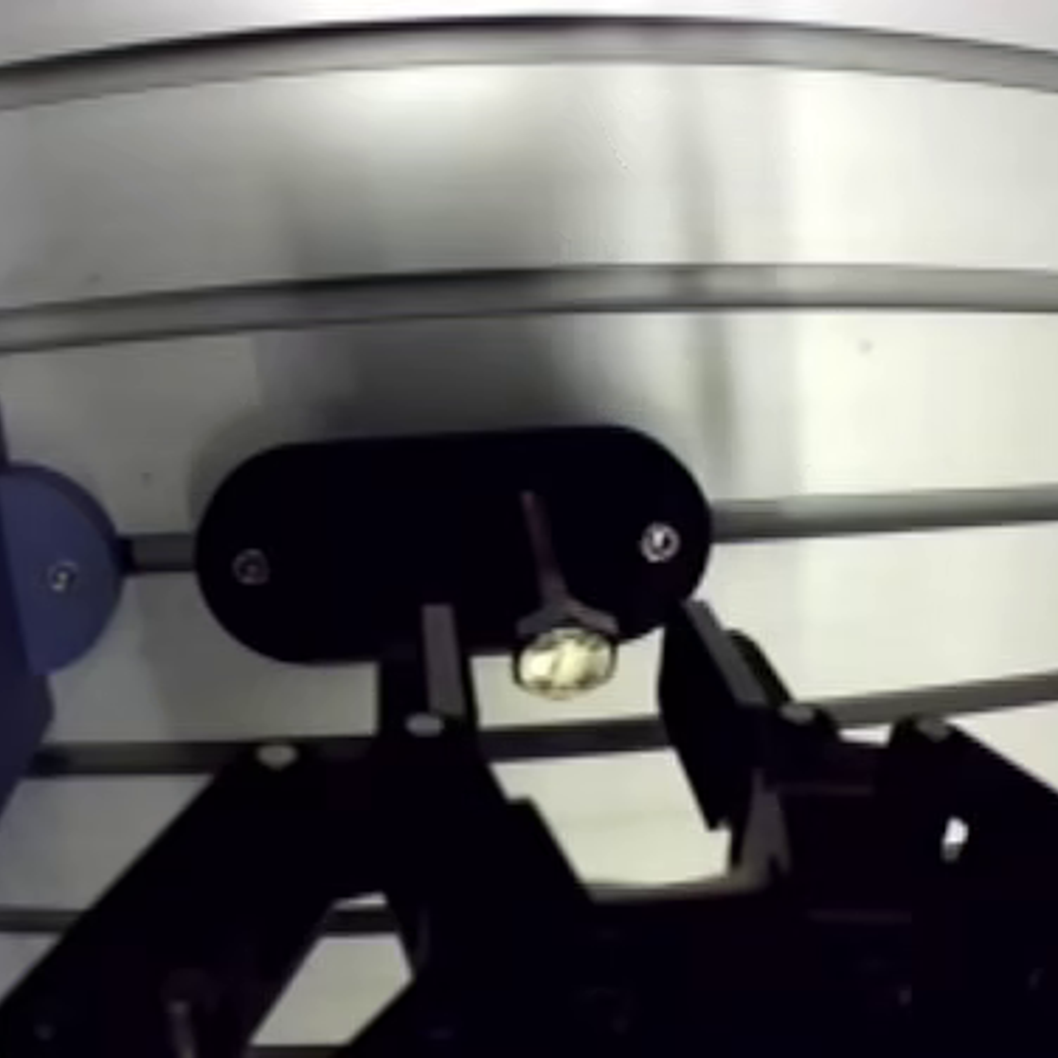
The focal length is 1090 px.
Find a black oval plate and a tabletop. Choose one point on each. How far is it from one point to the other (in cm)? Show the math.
Black oval plate: pixel (341, 536), depth ≈ 21.2 cm
Tabletop: pixel (597, 201), depth ≈ 19.8 cm
Difference in the image plane ≈ 8.1 cm
Depth difference = 21.2 − 19.8 = 1.4 cm
Total distance = √(difference in the image plane² + depth difference²) = √(8.1² + 1.4²) = 8.2 cm
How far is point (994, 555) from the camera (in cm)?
22.3
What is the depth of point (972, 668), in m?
0.232
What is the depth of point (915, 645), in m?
0.230
